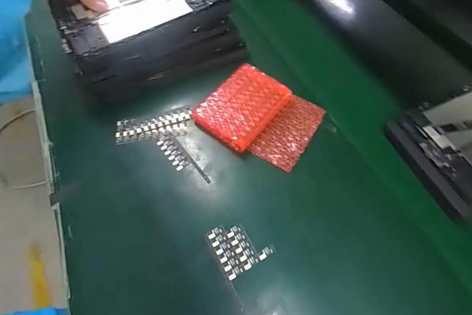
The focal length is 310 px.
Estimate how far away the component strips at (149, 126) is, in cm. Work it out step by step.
Opposite edges: (115, 135), (191, 119)
True size ≈ 11.2 cm
Size in pixels = √((191 - 115)² + (135 - 119)²) = 78 px
Distance from the camera = focal length · true size / size in pixels = 310 · 11.2 / 78 = 44.5 cm
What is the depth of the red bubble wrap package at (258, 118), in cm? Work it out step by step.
Opposite edges: (213, 91), (306, 148)
True size ≈ 15.8 cm
Size in pixels = √((306 - 213)² + (148 - 91)²) = 109 px
Distance from the camera = focal length · true size / size in pixels = 310 · 15.8 / 109 = 44.9 cm
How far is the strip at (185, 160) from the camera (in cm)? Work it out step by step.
Opposite edges: (168, 137), (208, 183)
True size ≈ 8.3 cm
Size in pixels = √((208 - 168)² + (183 - 137)²) = 61 px
Distance from the camera = focal length · true size / size in pixels = 310 · 8.3 / 61 = 42.2 cm
